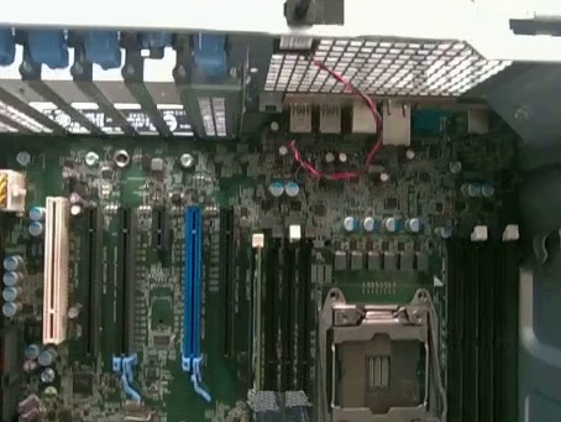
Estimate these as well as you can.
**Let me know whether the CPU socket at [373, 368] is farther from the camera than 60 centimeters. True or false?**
false

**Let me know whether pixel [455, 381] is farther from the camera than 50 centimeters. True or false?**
false

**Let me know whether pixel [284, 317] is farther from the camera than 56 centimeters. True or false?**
false

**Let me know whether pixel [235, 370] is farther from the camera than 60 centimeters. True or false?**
false

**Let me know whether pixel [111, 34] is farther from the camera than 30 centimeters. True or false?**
false

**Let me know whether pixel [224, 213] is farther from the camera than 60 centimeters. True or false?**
false

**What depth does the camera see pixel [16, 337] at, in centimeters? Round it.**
28 centimeters or so.

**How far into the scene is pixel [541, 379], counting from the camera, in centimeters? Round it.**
I'd say 30 centimeters.

